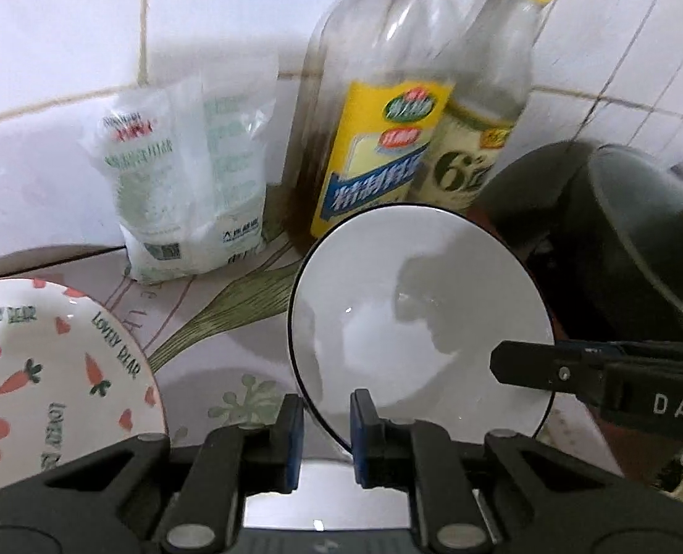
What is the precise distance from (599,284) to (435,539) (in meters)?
0.36

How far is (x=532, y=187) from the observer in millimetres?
519

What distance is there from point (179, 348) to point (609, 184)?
383mm

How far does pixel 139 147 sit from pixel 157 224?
1.97 inches

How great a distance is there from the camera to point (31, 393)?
21.8 centimetres

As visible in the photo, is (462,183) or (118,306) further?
(462,183)

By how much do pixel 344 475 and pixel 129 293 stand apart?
0.620ft

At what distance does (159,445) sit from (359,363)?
0.13 metres

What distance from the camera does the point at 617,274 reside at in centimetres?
33.4

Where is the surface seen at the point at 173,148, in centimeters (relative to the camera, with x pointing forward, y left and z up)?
(24.3, 9.4, 7.4)

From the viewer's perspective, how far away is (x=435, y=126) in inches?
11.36

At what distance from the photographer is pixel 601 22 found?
1.089 ft

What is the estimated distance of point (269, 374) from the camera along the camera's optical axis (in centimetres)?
29.1

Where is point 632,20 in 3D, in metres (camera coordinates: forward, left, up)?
(0.341, -0.293, 0.261)

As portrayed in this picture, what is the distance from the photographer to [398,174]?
0.30m

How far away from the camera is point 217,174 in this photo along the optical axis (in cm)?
26.9

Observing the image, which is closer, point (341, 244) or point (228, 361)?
point (341, 244)

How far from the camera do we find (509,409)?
0.610ft

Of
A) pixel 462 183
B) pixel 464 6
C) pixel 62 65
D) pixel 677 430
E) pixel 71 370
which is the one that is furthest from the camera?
pixel 462 183

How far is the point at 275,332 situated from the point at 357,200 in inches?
4.14

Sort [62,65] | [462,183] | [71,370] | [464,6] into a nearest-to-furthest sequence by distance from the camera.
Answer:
[62,65] → [71,370] → [464,6] → [462,183]

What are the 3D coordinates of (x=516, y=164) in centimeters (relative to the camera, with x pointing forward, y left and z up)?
(47.1, -19.2, 12.4)

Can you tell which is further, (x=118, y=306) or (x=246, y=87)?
(x=118, y=306)
